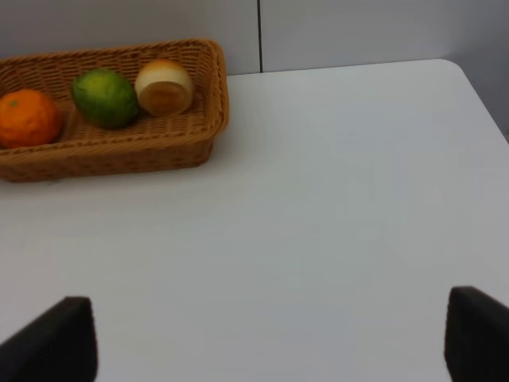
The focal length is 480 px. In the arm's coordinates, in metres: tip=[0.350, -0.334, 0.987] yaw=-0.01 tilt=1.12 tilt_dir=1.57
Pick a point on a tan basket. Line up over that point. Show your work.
Tan basket: pixel (154, 143)
Going straight down, the gripper lands: below the picture
Gap right in the picture ≈ -0.108 m
Gap up in the picture ≈ 0.305 m
Picture right, in the arm's axes = (cos(yaw), sin(yaw)) = (cos(-0.01), sin(-0.01)) = (1.000, -0.010)
Picture up, in the arm's axes = (-sin(yaw), cos(yaw)) = (0.010, 1.000)
Move = gap right × picture right + gap up × picture up = -0.108 × (1.000, -0.010) + 0.305 × (0.010, 1.000) = (-0.105, 0.306) m
Target = tip + move = (0.350, -0.334) + (-0.105, 0.306) = (0.245, -0.028) m
Length of the move = √((-0.105)² + 0.306²) = 0.324 m
Lined up before the move (within 0.02 m)? 0.324 ≥ 0.02, so no
